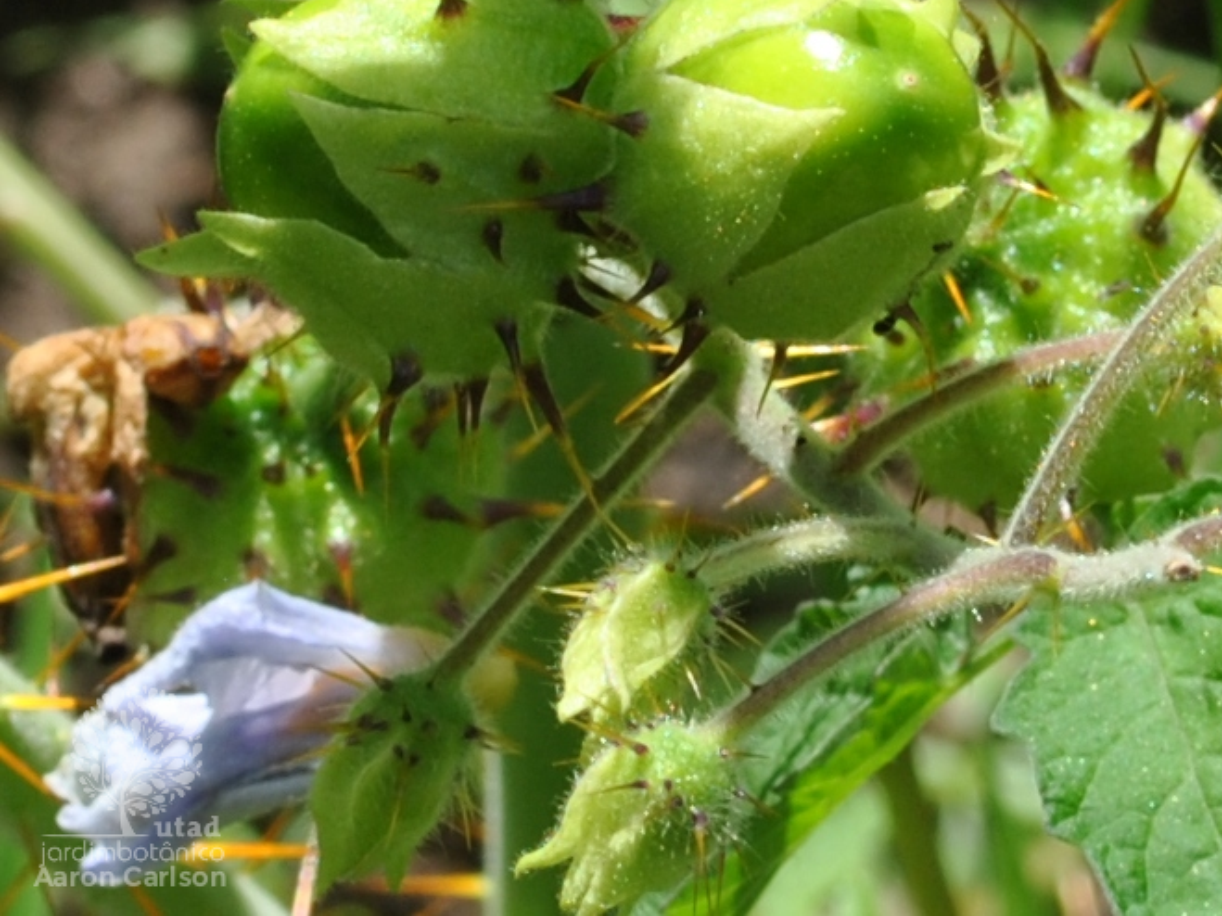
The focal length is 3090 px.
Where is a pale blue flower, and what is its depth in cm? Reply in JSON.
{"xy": [217, 724], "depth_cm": 15.2}
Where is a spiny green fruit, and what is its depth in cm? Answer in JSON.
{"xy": [360, 492], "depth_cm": 16.2}
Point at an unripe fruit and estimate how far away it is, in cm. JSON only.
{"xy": [414, 154], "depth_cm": 13.2}
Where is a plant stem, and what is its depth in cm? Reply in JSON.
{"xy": [1119, 379], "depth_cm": 14.1}
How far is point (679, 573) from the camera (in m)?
0.14
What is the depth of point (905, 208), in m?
0.13
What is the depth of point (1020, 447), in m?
0.15
